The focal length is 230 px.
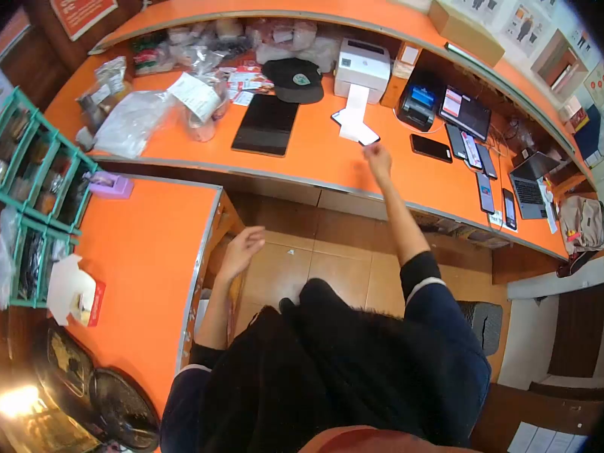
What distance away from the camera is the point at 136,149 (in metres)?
0.60

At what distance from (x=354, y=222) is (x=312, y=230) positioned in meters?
0.29

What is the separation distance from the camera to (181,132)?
0.62 metres

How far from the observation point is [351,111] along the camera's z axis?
0.68 meters

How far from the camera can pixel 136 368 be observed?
0.52 metres

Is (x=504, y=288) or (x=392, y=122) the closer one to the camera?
(x=392, y=122)

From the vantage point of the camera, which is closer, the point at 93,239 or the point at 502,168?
the point at 93,239

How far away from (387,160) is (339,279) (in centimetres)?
106.5

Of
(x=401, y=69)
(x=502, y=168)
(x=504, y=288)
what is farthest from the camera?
(x=504, y=288)

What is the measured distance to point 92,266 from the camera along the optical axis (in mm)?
574

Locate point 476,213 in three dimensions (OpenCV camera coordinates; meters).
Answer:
(0.602, -0.050, 0.632)

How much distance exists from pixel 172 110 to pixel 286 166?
0.46 metres

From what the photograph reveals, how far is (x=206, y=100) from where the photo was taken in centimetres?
51.4

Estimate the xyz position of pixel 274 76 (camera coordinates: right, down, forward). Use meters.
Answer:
(-0.094, -0.546, 0.713)

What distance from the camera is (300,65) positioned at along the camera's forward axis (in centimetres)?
70.7

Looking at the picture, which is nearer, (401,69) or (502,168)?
(401,69)

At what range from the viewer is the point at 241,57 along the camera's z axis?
0.74m

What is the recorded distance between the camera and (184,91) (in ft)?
1.61

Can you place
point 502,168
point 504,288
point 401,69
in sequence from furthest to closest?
point 504,288 > point 502,168 > point 401,69

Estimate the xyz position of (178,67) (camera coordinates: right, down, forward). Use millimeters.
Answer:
(-538, -719, 743)

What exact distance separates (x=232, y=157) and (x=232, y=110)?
0.614 feet

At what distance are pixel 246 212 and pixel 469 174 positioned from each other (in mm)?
1313

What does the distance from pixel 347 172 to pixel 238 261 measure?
1.330 feet
